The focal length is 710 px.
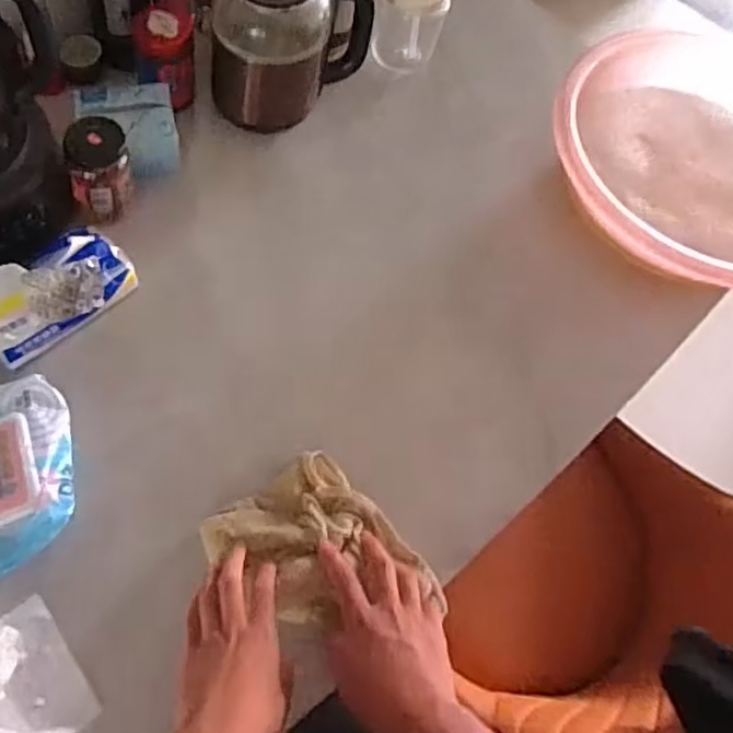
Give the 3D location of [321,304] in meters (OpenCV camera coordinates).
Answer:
(-0.055, -0.075, 0.846)

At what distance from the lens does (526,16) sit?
1029mm

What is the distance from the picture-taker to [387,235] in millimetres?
870

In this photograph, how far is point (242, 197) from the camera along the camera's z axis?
85.6 centimetres

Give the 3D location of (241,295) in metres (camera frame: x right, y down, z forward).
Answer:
(-0.148, -0.084, 0.831)

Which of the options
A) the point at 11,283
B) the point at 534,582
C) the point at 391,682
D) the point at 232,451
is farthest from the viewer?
the point at 534,582

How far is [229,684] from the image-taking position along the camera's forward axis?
57.5cm

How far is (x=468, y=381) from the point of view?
2.702ft

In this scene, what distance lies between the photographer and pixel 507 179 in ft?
2.946

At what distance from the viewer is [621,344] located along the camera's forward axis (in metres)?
0.831

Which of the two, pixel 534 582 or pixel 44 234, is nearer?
pixel 44 234

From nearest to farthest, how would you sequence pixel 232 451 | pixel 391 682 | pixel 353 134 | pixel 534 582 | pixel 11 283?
pixel 391 682
pixel 11 283
pixel 232 451
pixel 353 134
pixel 534 582

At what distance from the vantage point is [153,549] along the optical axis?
0.693m

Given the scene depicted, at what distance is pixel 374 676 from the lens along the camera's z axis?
601 mm

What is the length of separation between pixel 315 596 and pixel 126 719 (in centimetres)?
19.0

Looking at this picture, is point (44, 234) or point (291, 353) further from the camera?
point (291, 353)

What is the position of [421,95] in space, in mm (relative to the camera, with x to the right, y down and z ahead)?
(76, -372, 956)

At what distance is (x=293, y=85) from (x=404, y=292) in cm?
28.3

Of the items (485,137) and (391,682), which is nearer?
(391,682)

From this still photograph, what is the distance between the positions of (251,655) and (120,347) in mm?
342

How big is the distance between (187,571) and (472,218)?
509 millimetres

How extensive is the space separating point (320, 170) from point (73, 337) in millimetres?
370

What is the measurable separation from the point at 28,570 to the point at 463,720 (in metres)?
0.386
